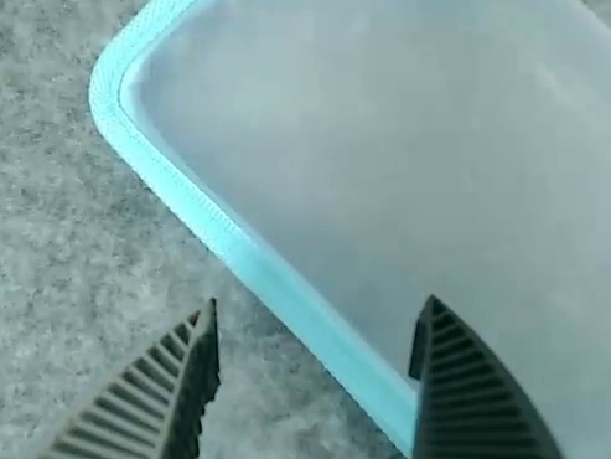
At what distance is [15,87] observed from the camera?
0.546ft

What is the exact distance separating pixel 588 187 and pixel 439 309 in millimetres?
82

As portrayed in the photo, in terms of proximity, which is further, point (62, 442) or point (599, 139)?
point (599, 139)

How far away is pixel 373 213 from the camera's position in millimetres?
168

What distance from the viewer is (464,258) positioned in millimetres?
168

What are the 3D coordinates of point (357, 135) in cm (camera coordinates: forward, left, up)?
(17.0, -1.6, 2.8)

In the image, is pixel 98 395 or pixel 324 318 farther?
pixel 324 318

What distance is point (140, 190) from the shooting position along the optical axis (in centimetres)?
16.5

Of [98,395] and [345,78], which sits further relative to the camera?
[345,78]

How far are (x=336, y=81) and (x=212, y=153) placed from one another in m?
0.043

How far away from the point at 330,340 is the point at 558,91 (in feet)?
0.333

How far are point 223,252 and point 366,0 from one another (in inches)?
3.48

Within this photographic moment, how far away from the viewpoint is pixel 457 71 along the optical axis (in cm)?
17.5

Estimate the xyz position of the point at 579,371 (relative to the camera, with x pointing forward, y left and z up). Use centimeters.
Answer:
(16.8, -8.1, -4.2)

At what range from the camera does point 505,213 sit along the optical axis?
0.559 feet

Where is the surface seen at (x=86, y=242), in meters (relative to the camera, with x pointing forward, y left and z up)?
(0.162, 0.065, -0.004)

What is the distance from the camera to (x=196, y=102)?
16.9 cm

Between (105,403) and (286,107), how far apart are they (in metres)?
0.108

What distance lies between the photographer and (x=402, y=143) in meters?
0.171

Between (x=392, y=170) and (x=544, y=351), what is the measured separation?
7.0 centimetres

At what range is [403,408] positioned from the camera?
0.524 ft
